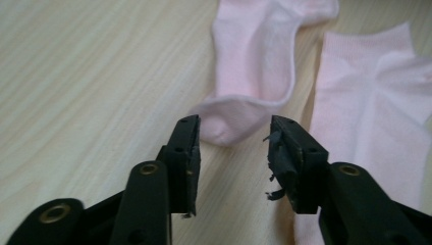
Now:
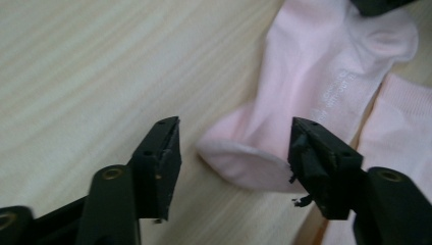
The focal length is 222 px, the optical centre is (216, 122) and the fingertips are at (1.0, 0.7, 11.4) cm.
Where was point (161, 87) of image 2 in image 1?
[139, 87]
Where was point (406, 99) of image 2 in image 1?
[344, 49]
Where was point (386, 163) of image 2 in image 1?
[341, 102]
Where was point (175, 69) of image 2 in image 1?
[148, 71]
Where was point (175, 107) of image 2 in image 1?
[154, 100]
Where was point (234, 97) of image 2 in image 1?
[201, 81]
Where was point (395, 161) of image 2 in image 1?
[348, 99]
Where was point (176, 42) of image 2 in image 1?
[145, 49]
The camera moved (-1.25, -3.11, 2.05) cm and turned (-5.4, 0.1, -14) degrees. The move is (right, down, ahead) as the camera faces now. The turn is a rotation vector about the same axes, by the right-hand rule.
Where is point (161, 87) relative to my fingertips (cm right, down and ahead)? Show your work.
Same point in image 1: (139, 87)
Lens distortion: small
With the camera's turn undone = (139, 87) rotated by (5.4, -0.1, 14) degrees = (150, 47)
Parallax in y = 47 - 87 = -40 px
Pixels from centre = 47 - 122 = -75 px
Depth = (focal length × move down - pixels from centre × move ahead) / parallax = (222 × (-3.11) - (-75) × 2.05) / (-40) = (-690.42 - (-153.75)) / (-40) = -536.67 / (-40) = 13.4 cm
Right of the camera = (x - centre x) × depth / focal length = (161 - 216) × 13.4 / 222 = -3.3 cm
Down from the camera = (y - centre y) × depth / focal length = (87 - 122) × 13.4 / 222 = -2.1 cm
Offset = (right, down, depth) - fingertips = (-3.3, -2.1, 13.4) - (1.0, 0.7, 11.4) = (-4.3, -2.8, 2.0) cm
If I closed now, would that point be between the fingertips? no
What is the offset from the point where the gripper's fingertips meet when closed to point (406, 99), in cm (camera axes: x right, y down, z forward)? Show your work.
Same point in image 1: (344, 49)
Lens distortion: small
With the camera's turn undone = (344, 49) rotated by (5.4, -0.1, 14) degrees = (364, 60)
Parallax in x = 364 - 406 = -42 px
Pixels from centre = 364 - 216 = 148 px
Depth = (focal length × move right - pixels from centre × move ahead) / parallax = (222 × (-1.25) - 148 × 2.05) / (-42) = (-277.5 - 303.4) / (-42) = -580.9 / (-42) = 13.8 cm
Right of the camera = (x - centre x) × depth / focal length = (406 - 216) × 13.8 / 222 = 11.8 cm
Down from the camera = (y - centre y) × depth / focal length = (99 - 122) × 13.8 / 222 = -1.4 cm
Offset = (right, down, depth) - fingertips = (11.8, -1.4, 13.8) - (1.0, 0.7, 11.4) = (10.8, -2.1, 2.4) cm
If I closed now, would that point be between the fingertips? no
